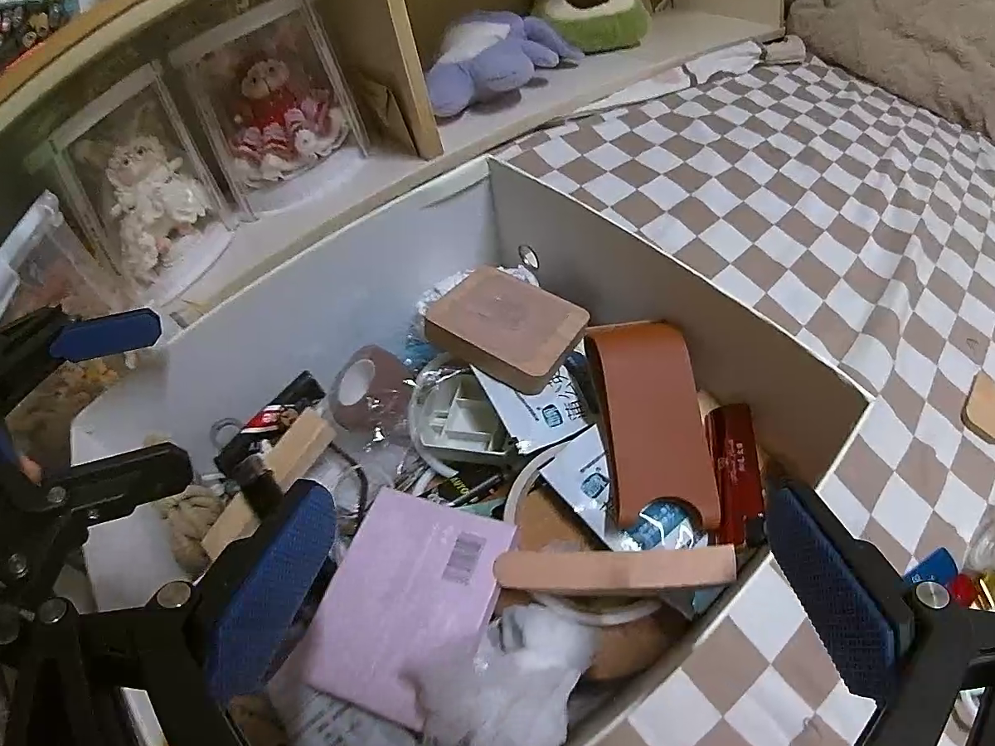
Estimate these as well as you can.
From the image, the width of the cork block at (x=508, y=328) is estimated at 76 millimeters.
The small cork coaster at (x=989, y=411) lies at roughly 279 millimeters from the camera.
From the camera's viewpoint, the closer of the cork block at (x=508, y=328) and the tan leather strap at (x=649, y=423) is the tan leather strap.
